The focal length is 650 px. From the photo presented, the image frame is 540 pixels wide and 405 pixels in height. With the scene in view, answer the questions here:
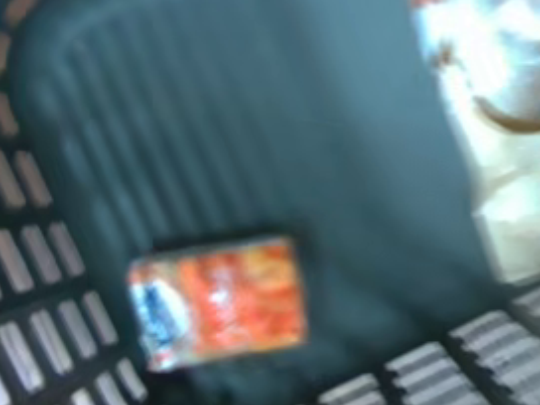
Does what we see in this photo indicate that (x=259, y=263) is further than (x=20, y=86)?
No

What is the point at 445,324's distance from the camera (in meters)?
0.330

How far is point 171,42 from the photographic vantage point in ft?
1.132

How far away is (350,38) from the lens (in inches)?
13.34

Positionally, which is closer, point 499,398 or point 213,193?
point 499,398

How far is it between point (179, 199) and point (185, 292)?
54 mm

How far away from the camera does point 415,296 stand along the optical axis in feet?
1.095

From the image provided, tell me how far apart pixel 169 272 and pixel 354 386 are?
0.337 feet

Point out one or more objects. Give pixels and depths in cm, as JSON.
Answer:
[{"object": "orange packet", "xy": [219, 296], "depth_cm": 31.3}]

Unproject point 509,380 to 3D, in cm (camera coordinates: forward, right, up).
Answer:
(23.9, 9.3, -7.0)

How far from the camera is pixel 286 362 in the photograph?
1.109ft

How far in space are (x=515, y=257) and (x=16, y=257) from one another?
0.228 meters

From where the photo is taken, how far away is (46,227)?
1.031 feet

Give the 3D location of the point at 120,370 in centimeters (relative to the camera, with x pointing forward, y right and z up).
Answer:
(31.4, -6.7, -7.7)

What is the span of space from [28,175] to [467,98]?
0.213m

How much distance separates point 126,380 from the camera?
315mm

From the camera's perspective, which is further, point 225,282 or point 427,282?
point 427,282

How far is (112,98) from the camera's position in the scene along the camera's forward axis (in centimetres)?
34.7
